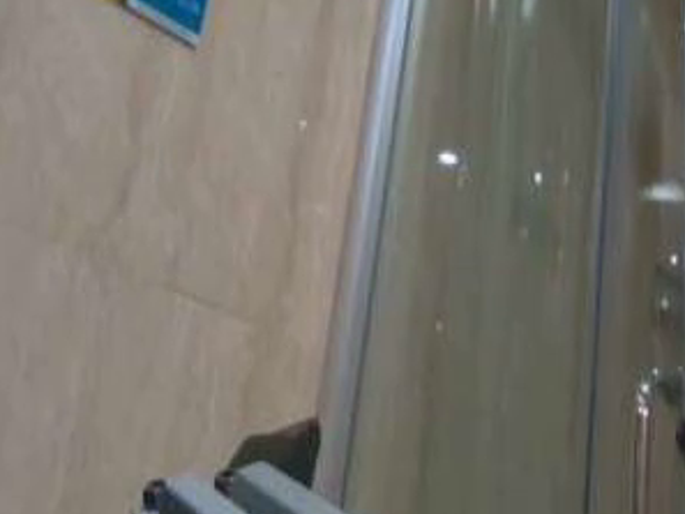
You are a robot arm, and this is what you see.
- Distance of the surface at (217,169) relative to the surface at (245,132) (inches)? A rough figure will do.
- 2 inches
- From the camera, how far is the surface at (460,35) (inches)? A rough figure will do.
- 39 inches
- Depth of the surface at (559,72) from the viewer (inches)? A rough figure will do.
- 31 inches
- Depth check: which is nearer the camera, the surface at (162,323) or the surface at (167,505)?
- The surface at (167,505)
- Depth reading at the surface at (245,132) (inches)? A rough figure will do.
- 36 inches
